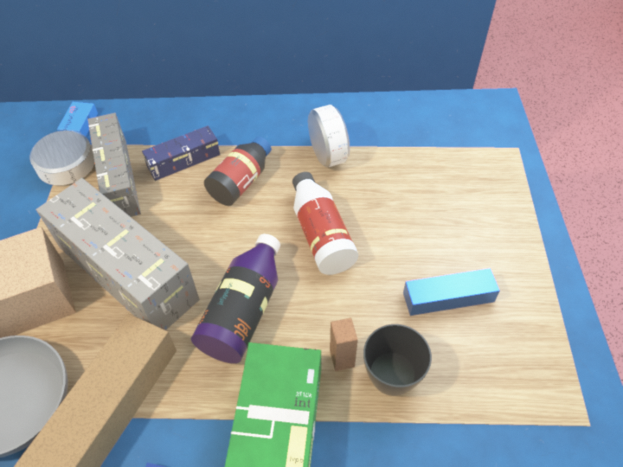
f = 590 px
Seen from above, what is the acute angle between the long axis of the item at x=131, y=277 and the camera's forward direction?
Around 48 deg.

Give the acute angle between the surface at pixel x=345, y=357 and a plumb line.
Around 0 deg.

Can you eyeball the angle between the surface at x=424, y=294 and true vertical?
Around 90 deg.

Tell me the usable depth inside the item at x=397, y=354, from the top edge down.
Around 0.05 meters.

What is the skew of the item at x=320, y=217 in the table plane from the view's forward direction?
Around 18 deg.

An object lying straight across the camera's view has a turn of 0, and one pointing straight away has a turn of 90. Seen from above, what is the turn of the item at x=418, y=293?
Around 10 deg.

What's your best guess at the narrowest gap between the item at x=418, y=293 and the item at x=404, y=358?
Around 0.05 meters.

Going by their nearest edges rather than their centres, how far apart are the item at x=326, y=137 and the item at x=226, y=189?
Around 0.06 meters.

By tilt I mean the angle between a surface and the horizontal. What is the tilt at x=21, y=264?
Around 0 deg.

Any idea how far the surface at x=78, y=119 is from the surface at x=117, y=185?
Around 0.20 meters.

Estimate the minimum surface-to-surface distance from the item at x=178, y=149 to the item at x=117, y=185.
Around 0.02 meters.

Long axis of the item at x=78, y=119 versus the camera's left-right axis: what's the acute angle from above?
Around 82 deg.

